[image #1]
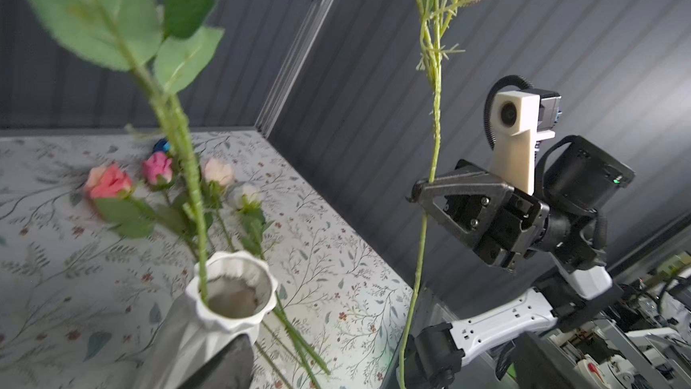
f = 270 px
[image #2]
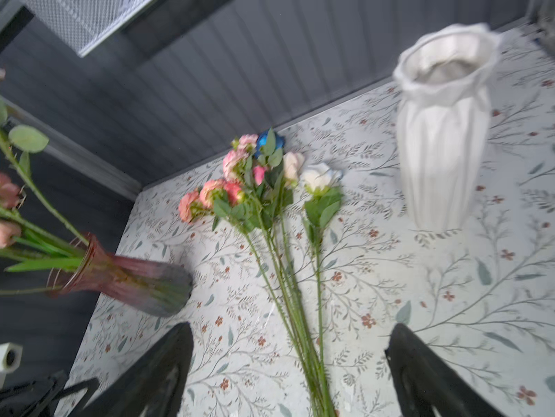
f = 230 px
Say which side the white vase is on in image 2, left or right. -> Right
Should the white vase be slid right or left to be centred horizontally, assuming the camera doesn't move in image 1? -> Right
